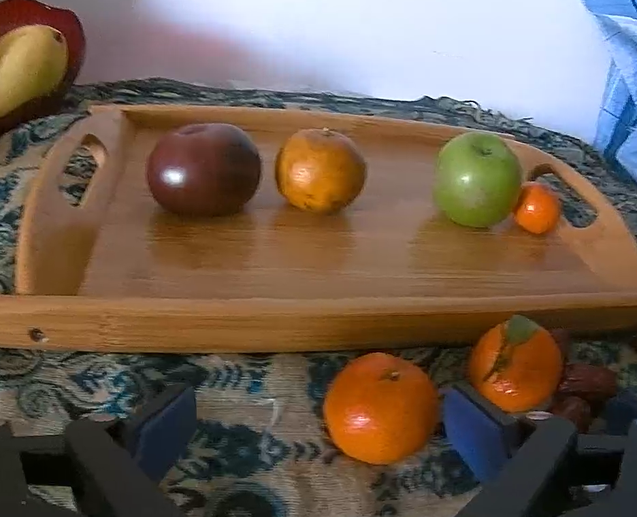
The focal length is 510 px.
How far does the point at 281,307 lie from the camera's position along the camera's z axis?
20.3 centimetres

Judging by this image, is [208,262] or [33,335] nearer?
[33,335]

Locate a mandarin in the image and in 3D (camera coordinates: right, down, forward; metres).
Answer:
(380,407), at (0.021, 0.051, 0.167)

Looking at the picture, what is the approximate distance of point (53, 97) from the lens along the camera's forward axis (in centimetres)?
41.2

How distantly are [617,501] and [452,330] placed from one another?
163mm

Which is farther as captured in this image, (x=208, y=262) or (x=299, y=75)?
(x=299, y=75)

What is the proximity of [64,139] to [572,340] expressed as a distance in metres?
0.314

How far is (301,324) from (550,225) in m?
0.202

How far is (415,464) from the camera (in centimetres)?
18.3

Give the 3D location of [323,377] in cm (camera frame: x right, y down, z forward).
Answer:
(0.2, 4.9, 20.7)

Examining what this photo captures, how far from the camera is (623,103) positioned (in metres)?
0.665

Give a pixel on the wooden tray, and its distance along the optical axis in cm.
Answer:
(328, 319), 20.6 cm

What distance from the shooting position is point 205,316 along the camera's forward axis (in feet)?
0.638

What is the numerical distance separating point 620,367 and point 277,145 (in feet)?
0.946

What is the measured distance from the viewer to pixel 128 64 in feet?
2.062

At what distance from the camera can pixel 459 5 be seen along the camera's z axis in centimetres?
64.3

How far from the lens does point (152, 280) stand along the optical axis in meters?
0.235

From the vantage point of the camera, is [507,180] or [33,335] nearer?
[33,335]

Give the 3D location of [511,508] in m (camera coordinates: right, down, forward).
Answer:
(0.028, 0.037, 0.064)
